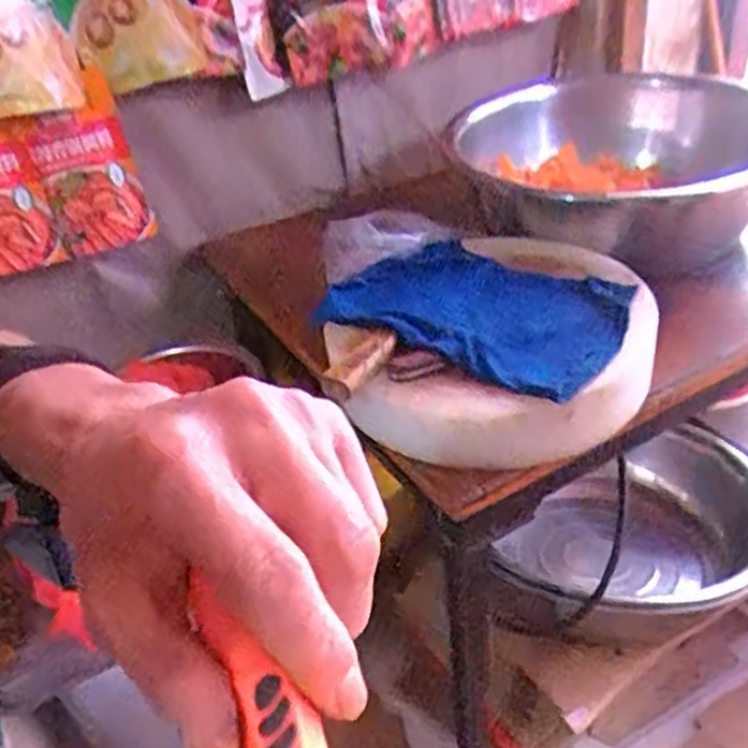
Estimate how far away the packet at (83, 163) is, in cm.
131.2
